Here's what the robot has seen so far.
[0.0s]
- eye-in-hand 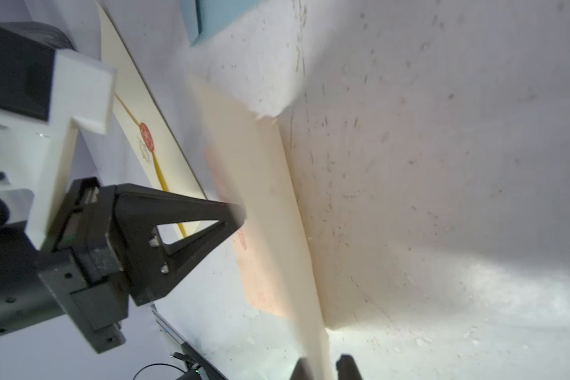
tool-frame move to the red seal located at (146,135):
0.198 m left, 0.042 m up and 0.233 m forward
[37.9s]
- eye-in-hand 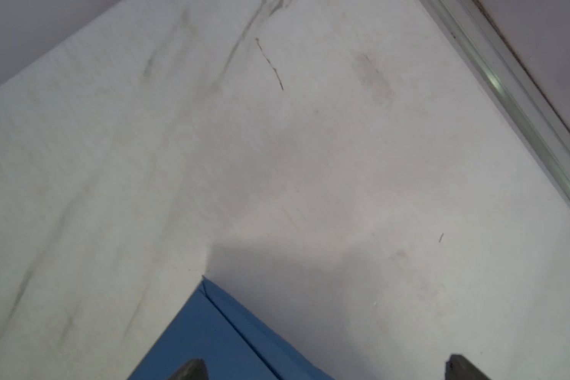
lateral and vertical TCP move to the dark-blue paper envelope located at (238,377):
0.052 m left and 0.059 m down
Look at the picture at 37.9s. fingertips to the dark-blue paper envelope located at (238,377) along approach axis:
0.037 m
